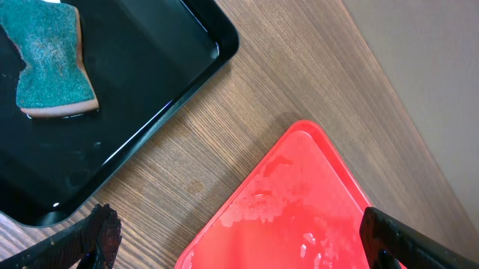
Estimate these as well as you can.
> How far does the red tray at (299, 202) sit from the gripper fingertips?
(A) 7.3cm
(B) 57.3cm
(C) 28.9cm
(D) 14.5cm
C
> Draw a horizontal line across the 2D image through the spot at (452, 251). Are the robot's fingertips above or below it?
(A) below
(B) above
B
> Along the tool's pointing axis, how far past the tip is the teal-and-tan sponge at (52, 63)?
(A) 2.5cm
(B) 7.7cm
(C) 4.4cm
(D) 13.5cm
D
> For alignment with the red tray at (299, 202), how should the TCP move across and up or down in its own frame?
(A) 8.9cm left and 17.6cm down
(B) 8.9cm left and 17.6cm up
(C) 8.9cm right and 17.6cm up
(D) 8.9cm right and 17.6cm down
D
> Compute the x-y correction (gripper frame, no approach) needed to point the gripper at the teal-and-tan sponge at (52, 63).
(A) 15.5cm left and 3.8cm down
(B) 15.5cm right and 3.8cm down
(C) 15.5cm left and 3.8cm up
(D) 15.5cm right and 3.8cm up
C
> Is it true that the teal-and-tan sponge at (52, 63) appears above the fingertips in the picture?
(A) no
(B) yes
B
